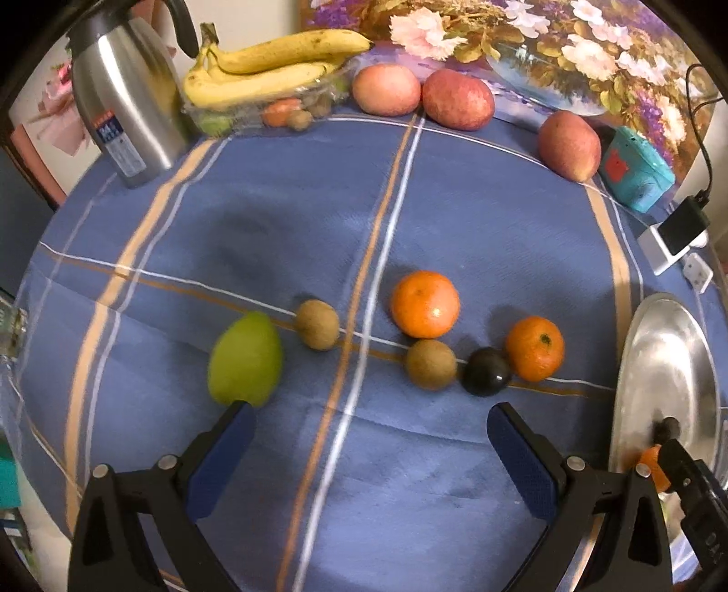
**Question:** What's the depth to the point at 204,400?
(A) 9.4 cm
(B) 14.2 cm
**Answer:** (B)

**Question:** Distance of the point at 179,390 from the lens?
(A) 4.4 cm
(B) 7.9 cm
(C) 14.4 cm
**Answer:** (C)

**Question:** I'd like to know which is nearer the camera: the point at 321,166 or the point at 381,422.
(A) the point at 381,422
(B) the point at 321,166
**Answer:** (A)

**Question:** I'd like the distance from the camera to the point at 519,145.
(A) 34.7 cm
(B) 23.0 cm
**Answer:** (B)

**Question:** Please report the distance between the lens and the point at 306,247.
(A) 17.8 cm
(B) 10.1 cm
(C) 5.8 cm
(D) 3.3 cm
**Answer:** (A)

